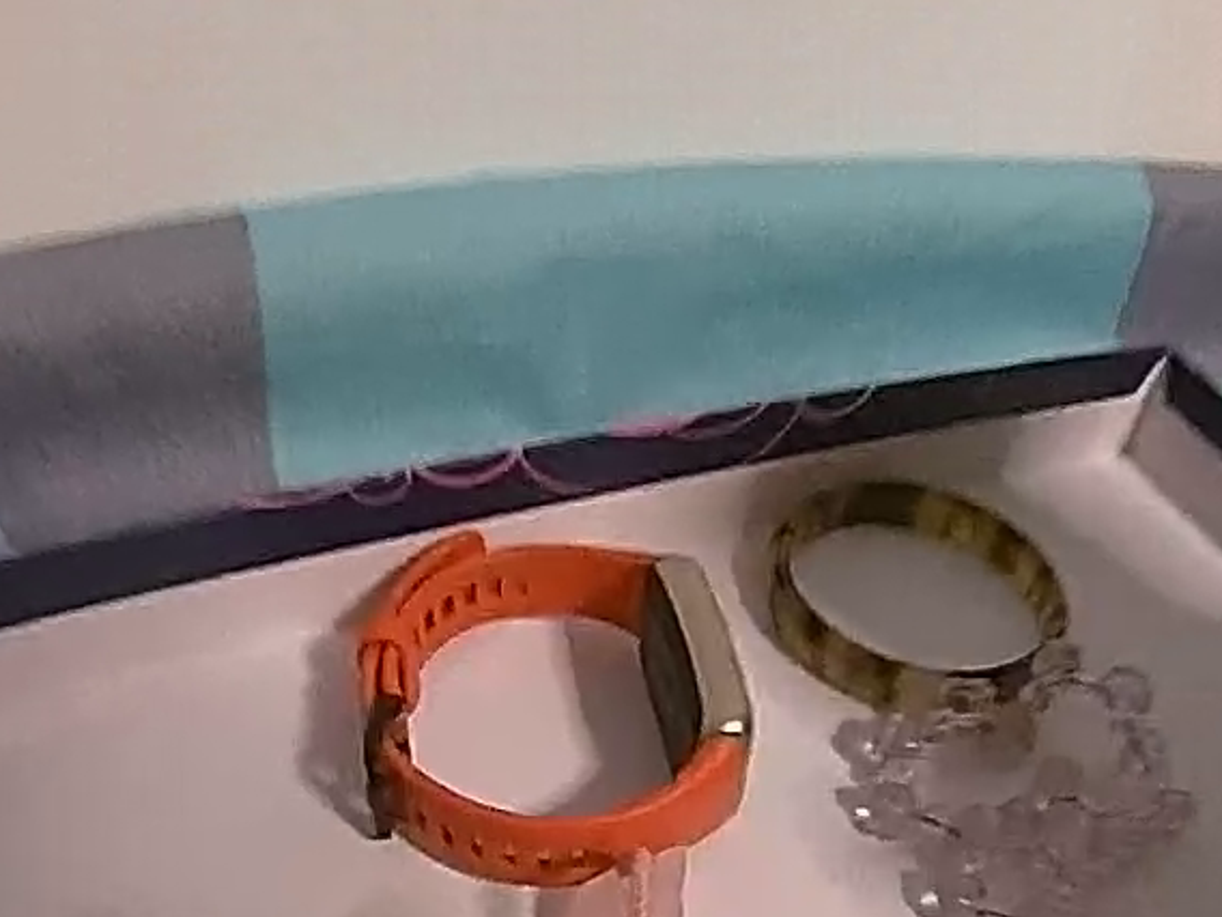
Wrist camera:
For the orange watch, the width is 60 mm.
